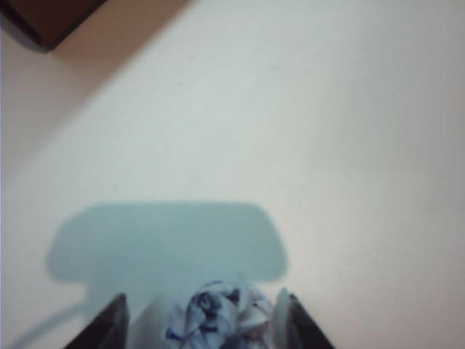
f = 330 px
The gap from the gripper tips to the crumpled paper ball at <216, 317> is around 0.6 centimetres.
